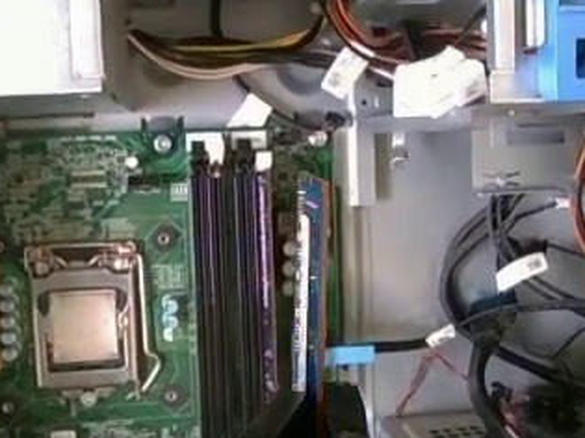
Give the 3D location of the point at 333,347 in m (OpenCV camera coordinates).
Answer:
(0.018, 0.059, 0.343)

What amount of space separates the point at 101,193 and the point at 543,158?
0.644ft

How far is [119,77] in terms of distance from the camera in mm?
252

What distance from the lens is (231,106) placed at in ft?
1.139

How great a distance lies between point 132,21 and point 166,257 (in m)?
0.111

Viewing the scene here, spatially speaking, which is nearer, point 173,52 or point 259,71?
point 173,52

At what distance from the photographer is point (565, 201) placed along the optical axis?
386mm

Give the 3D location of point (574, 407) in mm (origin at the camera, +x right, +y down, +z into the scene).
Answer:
(134, 90, 362)

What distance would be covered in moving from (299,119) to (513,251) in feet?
0.386

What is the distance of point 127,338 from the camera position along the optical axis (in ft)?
1.107

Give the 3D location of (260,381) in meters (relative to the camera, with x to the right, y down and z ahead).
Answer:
(-0.015, 0.075, 0.344)

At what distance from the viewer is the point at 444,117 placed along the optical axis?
0.238 metres

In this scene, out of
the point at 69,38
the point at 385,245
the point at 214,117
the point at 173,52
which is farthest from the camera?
the point at 385,245

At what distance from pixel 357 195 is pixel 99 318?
0.135 metres

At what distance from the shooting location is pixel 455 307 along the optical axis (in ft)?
1.238

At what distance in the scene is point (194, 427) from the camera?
350mm

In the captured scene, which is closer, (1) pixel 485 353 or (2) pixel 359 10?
(2) pixel 359 10

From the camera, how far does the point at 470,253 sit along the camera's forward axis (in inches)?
15.11

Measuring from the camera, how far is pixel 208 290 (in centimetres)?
34.0

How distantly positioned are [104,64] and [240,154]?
135mm

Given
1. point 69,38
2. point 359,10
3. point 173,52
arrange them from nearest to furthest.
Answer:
point 69,38 → point 359,10 → point 173,52

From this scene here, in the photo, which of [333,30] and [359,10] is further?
[333,30]

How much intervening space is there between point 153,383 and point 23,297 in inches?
2.84
